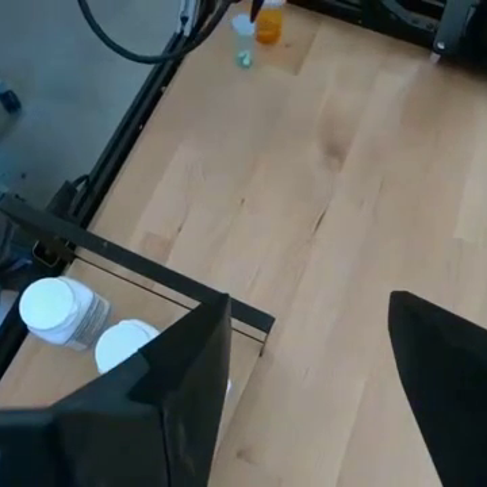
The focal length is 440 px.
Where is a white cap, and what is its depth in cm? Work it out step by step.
Position in the image: (130, 333)
Edge pixels: (97, 359), (144, 323)
Apparent span = sqrt((144 - 97)^2 + (359 - 323)^2) = 59 px
Real span ≈ 4.0 cm
Depth = focal length * real span / apparent span = 440 * 4.0 / 59 = 29.8 cm
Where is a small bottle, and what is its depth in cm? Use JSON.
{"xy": [268, 20], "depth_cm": 54.9}
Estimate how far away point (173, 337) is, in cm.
8.1
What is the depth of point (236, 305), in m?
0.28
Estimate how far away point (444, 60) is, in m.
0.58
